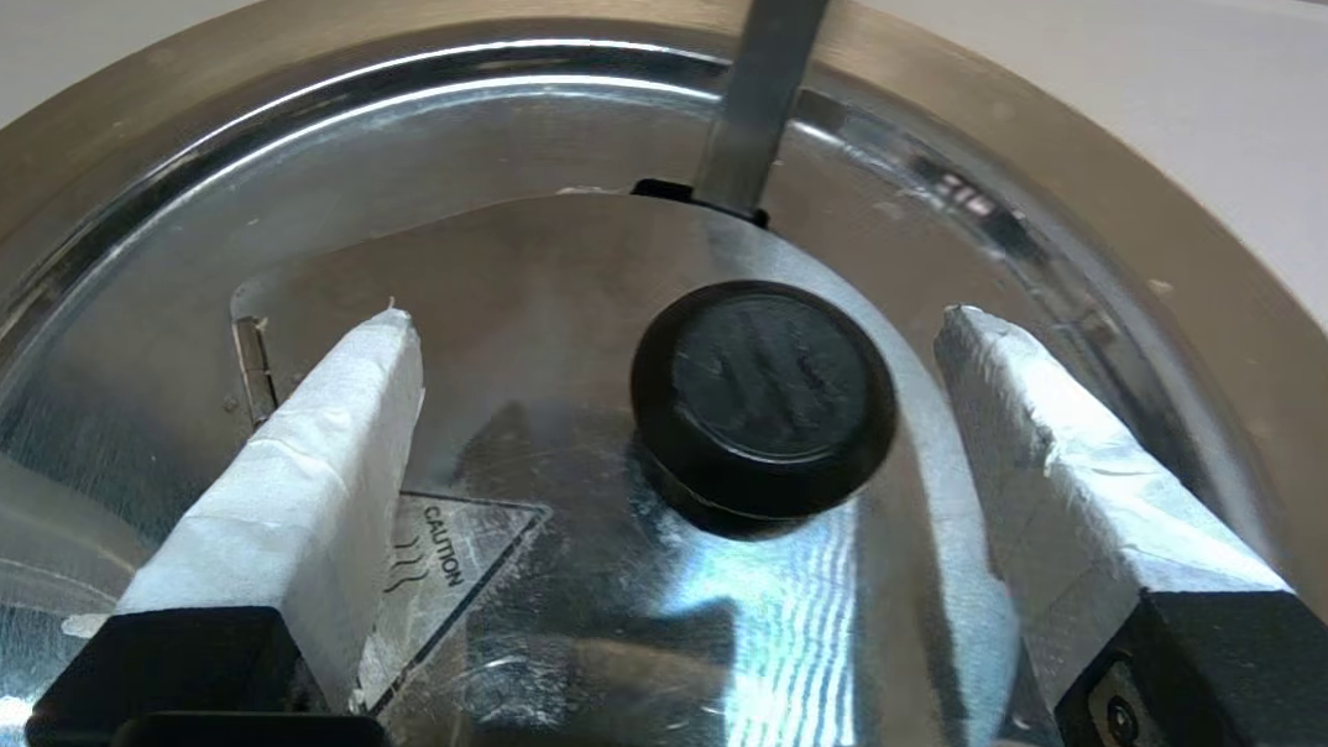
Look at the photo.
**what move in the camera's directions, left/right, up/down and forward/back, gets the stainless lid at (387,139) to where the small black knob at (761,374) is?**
Right by 0.074m; down by 0.053m; back by 0.056m

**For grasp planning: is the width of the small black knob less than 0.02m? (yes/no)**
No

